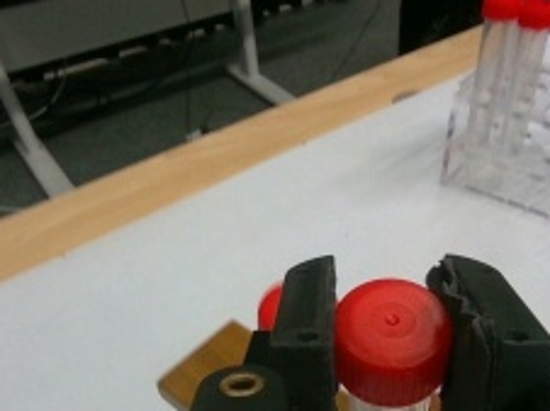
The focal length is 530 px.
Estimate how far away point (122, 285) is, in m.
0.32
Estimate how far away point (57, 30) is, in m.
1.46
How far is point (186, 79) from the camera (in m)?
1.91
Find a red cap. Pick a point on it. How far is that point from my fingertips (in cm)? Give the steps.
Where the fingertips would meet: at (383, 320), depth ≈ 11.4 cm
Red cap: at (393, 327), depth ≈ 9.0 cm
Ahead = object depth - fingertip depth = 9.0 - 11.4 = -2.4 cm
Right of the fingertips ≈ 0.0 cm
Down from the fingertips ≈ 0.0 cm
Distance = √(ahead² + right² + down²) = √((-2.4)² + 0.0² + 0.0²) = 2.4 cm
